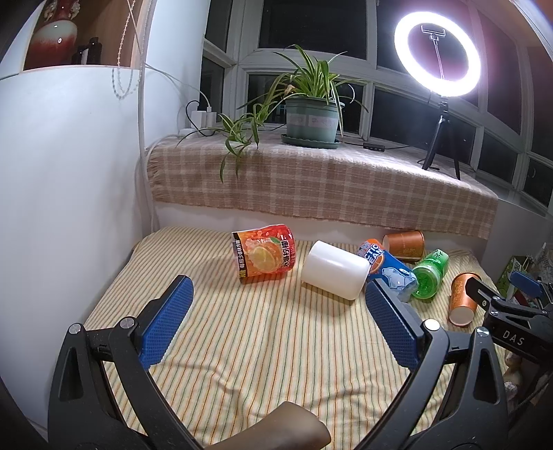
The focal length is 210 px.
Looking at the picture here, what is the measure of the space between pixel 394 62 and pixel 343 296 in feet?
4.044

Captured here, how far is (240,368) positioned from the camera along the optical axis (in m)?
0.210

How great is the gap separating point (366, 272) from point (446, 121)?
0.460 meters

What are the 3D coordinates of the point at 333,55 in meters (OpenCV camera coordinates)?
(0.297, -0.862, 0.853)

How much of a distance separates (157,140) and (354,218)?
0.500m

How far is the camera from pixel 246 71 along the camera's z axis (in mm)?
925

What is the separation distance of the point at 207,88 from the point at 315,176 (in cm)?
81.4

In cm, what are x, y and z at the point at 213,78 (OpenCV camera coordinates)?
(-31.5, -69.8, 85.9)

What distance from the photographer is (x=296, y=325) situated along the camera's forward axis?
277mm

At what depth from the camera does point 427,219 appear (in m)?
0.410

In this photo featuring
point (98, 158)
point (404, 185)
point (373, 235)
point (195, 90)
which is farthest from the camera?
point (195, 90)

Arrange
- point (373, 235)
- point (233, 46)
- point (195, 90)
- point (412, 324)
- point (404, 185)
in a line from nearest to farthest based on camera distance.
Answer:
1. point (412, 324)
2. point (404, 185)
3. point (373, 235)
4. point (195, 90)
5. point (233, 46)

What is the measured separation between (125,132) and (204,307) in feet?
1.277

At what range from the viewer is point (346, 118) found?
41.36 inches

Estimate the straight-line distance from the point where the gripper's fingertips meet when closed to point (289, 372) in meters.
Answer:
0.170

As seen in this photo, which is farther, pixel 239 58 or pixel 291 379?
pixel 239 58

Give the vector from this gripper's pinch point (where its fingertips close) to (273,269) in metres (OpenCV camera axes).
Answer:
(-0.006, 0.045, 0.208)

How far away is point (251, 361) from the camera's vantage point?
0.221m

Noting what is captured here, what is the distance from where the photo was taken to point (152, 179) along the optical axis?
0.439m

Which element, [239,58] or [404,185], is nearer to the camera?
[404,185]

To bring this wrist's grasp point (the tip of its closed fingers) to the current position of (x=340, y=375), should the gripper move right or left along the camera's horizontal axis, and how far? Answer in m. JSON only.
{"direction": "right", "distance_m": 0.079}

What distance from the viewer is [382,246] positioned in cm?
35.6

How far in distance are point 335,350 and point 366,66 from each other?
1.220 m

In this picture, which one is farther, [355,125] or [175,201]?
[355,125]

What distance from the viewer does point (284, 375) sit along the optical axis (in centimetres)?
20.5

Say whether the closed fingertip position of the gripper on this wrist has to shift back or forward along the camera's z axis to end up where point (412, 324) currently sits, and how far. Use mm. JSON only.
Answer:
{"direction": "back", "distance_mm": 67}

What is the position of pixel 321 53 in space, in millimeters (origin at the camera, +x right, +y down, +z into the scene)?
(234, -869, 854)
